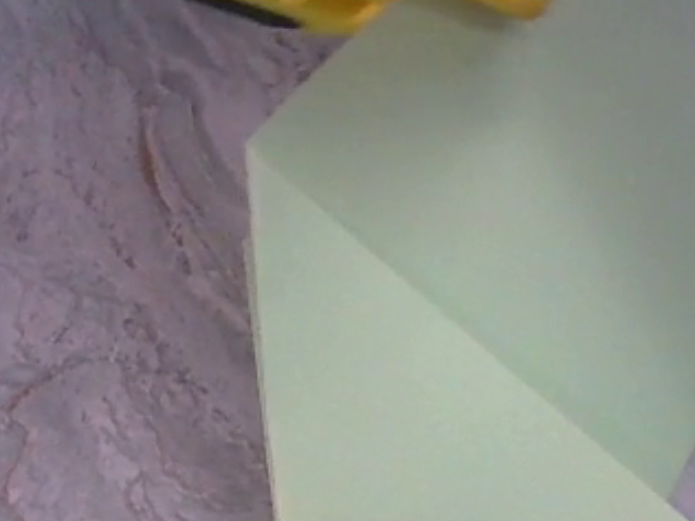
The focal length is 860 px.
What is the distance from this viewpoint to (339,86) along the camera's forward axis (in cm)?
14.2

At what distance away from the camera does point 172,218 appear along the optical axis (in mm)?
186

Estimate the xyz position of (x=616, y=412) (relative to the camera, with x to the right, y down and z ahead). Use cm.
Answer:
(5.1, 2.9, 15.6)

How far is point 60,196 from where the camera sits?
0.190 m

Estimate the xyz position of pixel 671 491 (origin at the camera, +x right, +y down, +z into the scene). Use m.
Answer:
(0.061, 0.043, 0.153)

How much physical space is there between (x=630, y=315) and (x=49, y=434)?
0.113 metres

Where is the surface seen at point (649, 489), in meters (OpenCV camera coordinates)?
(0.056, 0.042, 0.151)

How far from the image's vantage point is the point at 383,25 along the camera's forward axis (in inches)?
5.65

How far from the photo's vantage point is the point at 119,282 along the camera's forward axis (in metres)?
0.179

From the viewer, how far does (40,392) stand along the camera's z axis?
16.9 cm

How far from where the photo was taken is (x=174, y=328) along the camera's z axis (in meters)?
0.174

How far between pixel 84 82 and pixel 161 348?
0.070 metres

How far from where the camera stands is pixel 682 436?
157mm

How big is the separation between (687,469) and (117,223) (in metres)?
0.125

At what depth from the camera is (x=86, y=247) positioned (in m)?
0.184

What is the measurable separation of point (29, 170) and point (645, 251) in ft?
0.429

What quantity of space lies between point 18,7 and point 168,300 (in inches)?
3.47

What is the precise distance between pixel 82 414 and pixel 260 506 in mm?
39
